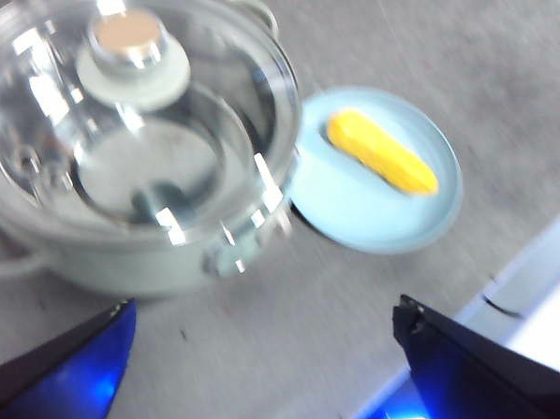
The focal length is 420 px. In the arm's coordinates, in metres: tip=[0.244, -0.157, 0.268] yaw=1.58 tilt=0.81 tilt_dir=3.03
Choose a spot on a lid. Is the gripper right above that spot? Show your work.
Lid: pixel (151, 166)
Going straight down, the gripper lands at: (231, 386)
Gap right in the picture ≈ -0.083 m
Gap up in the picture ≈ 0.195 m
Picture right, in the arm's axes = (cos(yaw), sin(yaw)) = (cos(1.58), sin(1.58)) = (-0.009, 1.000)
Picture up, in the arm's axes = (-sin(yaw), cos(yaw)) = (-1.000, -0.009)
Move = gap right × picture right + gap up × picture up = -0.083 × (-0.009, 1.000) + 0.195 × (-1.000, -0.009) = (-0.194, -0.085) m
Goal = tip + move = (0.244, -0.157) + (-0.194, -0.085) = (0.050, -0.242) m
Distance to move = √((-0.194)² + (-0.085)²) = 0.212 m
Lined up (within 0.02 m)? 0.212 ≥ 0.02, so no
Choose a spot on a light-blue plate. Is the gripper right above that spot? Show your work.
Light-blue plate: pixel (338, 194)
Going straight down, the gripper lands at: (231, 386)
Gap right in the picture ≈ 0.107 m
Gap up in the picture ≈ 0.189 m
Picture right, in the arm's axes = (cos(yaw), sin(yaw)) = (cos(1.58), sin(1.58)) = (-0.009, 1.000)
Picture up, in the arm's axes = (-sin(yaw), cos(yaw)) = (-1.000, -0.009)
Move = gap right × picture right + gap up × picture up = 0.107 × (-0.009, 1.000) + 0.189 × (-1.000, -0.009) = (-0.190, 0.105) m
Goal = tip + move = (0.244, -0.157) + (-0.190, 0.105) = (0.054, -0.052) m
Distance to move = √((-0.190)² + 0.105²) = 0.217 m
Lined up (within 0.02 m)? 0.217 ≥ 0.02, so no
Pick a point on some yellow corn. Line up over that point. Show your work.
Yellow corn: pixel (352, 131)
Going straight down, the gripper lands at: (231, 386)
Gap right in the picture ≈ 0.117 m
Gap up in the picture ≈ 0.247 m
Picture right, in the arm's axes = (cos(yaw), sin(yaw)) = (cos(1.58), sin(1.58)) = (-0.009, 1.000)
Picture up, in the arm's axes = (-sin(yaw), cos(yaw)) = (-1.000, -0.009)
Move = gap right × picture right + gap up × picture up = 0.117 × (-0.009, 1.000) + 0.247 × (-1.000, -0.009) = (-0.248, 0.115) m
Goal = tip + move = (0.244, -0.157) + (-0.248, 0.115) = (-0.004, -0.042) m
Distance to move = √((-0.248)² + 0.115²) = 0.273 m
Lined up before the move (within 0.02 m)? 0.273 ≥ 0.02, so no
